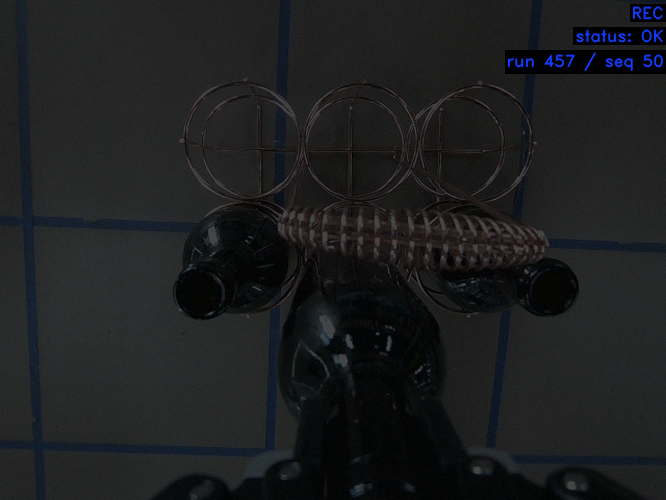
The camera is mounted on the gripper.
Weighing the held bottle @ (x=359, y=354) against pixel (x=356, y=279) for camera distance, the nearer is the held bottle @ (x=359, y=354).
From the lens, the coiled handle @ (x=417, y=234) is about 15 cm away.
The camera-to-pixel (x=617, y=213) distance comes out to 49 cm.
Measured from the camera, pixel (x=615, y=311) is 50 cm away.
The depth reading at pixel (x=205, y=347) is 50 cm.
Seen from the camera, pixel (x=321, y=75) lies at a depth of 46 cm.
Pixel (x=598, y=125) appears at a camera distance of 47 cm.
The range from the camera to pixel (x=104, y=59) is 45 cm.
